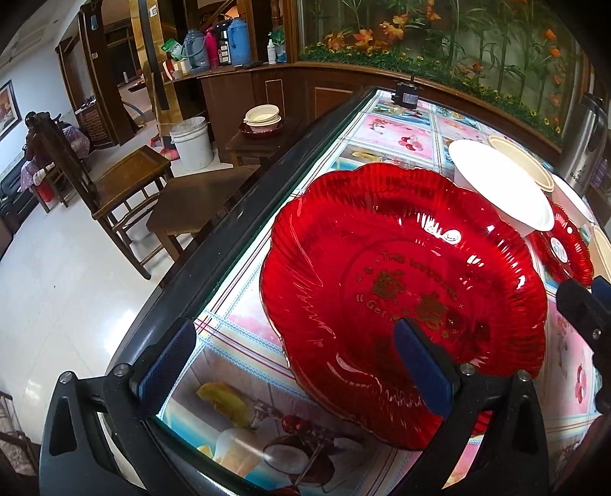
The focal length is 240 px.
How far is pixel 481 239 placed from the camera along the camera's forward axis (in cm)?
16.8

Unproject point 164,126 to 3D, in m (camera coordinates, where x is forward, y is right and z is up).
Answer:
(1.661, -1.151, 1.100)

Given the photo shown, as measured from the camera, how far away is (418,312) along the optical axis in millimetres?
145

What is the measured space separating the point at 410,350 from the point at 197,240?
18.8 centimetres

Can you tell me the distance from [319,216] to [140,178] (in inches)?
35.86

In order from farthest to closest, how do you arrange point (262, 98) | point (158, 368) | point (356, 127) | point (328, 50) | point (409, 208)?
point (262, 98)
point (328, 50)
point (356, 127)
point (409, 208)
point (158, 368)

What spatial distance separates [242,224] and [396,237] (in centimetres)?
13.5

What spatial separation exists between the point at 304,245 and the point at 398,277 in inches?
3.02

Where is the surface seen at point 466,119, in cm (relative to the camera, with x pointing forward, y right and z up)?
(41.6, 44.9, 34.0)

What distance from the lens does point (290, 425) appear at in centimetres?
10.4

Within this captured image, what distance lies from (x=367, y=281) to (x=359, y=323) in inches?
1.32

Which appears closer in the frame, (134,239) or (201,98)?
(134,239)

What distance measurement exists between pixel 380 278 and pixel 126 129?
3.835m

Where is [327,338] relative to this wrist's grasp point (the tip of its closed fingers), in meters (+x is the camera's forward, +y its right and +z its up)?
(0.003, 0.020, -0.018)

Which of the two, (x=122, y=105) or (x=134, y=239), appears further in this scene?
(x=122, y=105)

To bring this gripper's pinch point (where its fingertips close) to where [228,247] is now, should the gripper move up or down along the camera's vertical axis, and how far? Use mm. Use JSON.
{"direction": "up", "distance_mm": 37}

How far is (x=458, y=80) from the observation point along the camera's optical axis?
0.761 metres

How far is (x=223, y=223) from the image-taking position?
0.676 ft

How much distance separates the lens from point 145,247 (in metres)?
1.160

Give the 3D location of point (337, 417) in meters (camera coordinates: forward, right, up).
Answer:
(0.105, 0.024, -0.094)

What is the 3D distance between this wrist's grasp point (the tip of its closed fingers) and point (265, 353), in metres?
0.034

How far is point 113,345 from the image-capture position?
2.635 feet

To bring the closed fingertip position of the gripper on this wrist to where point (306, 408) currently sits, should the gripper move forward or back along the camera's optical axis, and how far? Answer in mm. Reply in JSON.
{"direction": "back", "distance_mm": 20}

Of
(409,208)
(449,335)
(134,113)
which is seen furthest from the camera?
(134,113)

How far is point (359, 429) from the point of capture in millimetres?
100

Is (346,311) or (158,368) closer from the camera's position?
(158,368)

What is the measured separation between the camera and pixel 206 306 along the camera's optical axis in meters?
0.157
